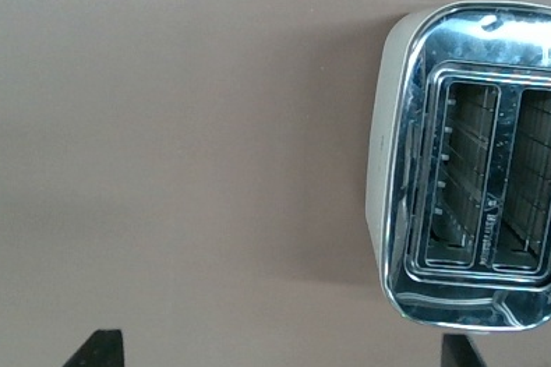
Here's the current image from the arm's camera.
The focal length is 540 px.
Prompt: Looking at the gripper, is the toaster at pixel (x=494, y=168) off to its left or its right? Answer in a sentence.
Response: The lateral correction needed for the toaster at pixel (x=494, y=168) is to the right.

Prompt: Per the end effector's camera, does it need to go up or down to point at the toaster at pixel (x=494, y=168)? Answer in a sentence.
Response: Seen from the hand camera, aiming at the toaster at pixel (x=494, y=168) calls for a shift up.

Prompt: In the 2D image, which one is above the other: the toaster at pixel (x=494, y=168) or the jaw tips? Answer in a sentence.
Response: The toaster at pixel (x=494, y=168) appears above the jaw tips in the 2D image.

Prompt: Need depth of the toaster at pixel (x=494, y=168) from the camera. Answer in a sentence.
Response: The photo places the toaster at pixel (x=494, y=168) at a depth of 38.6 centimetres.

